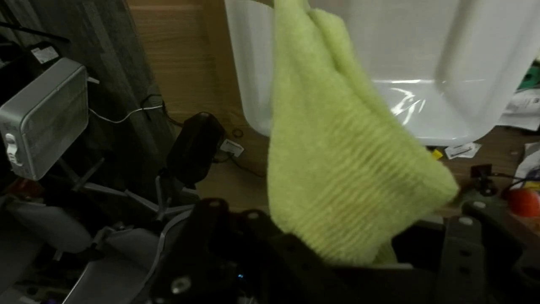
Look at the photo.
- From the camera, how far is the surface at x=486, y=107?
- Its depth is about 31.1 centimetres.
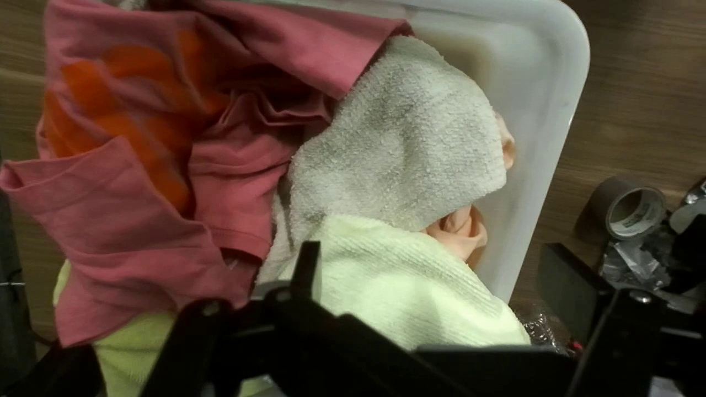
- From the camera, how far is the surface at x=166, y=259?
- Its depth is about 23.6 centimetres.
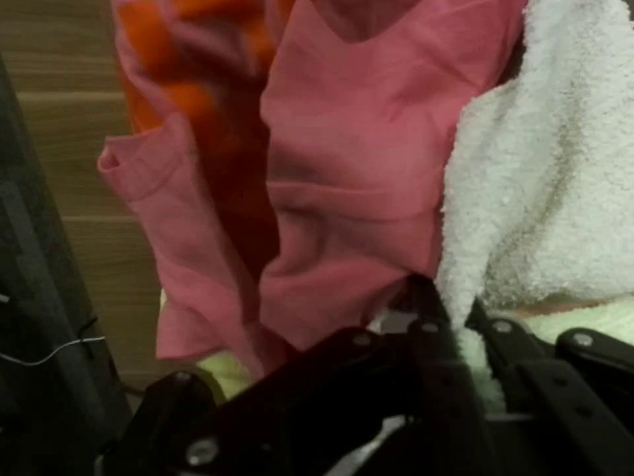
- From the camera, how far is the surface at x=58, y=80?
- Its depth is about 60.3 centimetres.
